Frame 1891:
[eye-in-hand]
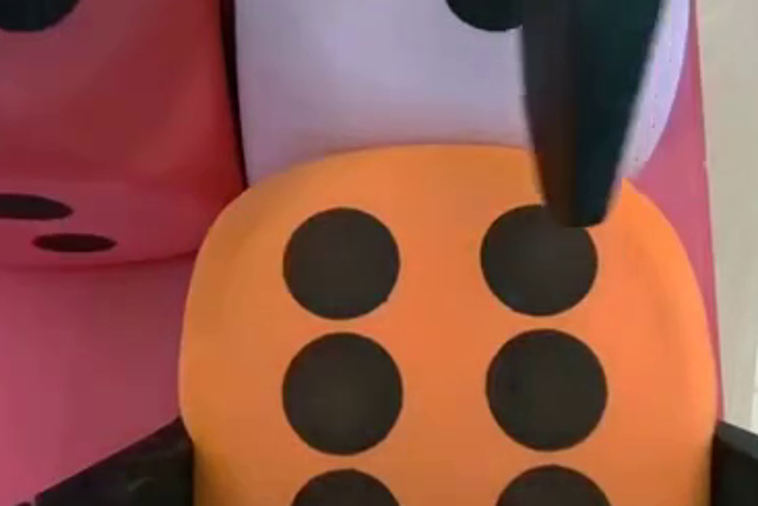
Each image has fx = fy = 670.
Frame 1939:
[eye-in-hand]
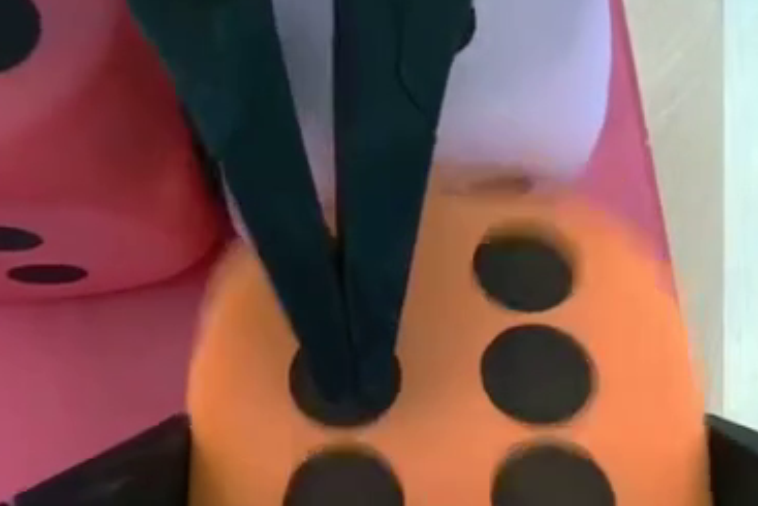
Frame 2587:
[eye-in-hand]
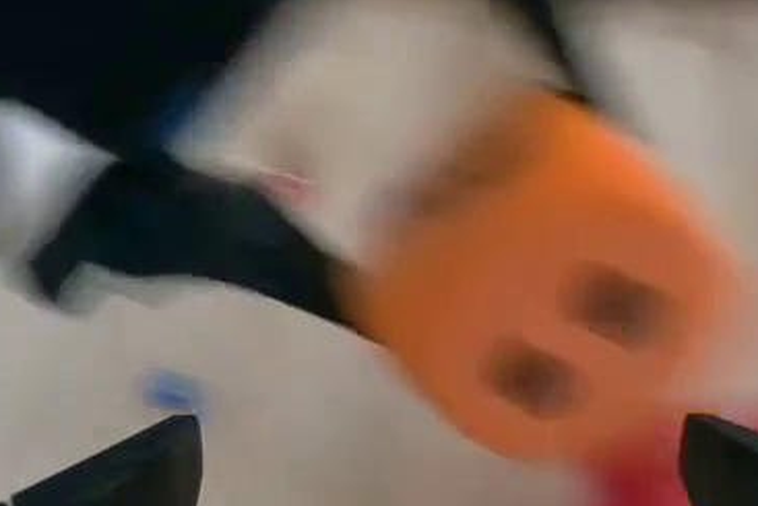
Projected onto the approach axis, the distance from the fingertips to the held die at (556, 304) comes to 0.063 m.
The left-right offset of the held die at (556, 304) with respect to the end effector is 0.032 m to the right.
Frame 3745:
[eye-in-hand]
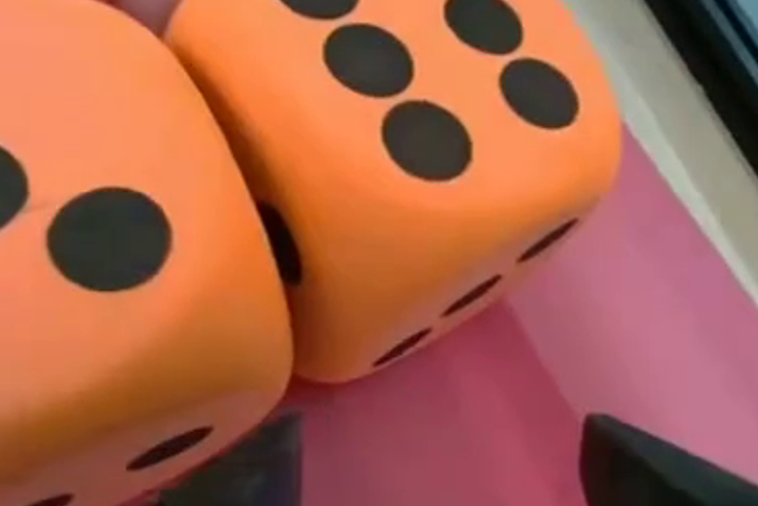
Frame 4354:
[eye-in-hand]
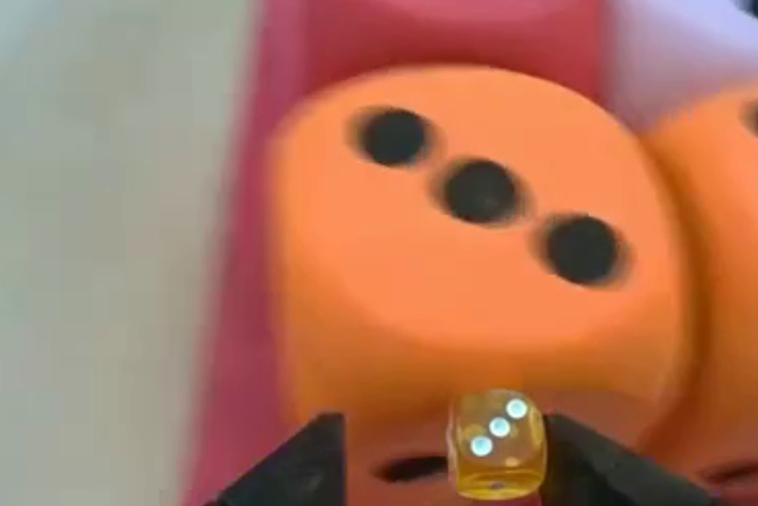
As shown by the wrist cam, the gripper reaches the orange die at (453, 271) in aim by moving up.
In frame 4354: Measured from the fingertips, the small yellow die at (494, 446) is 0.010 m away.
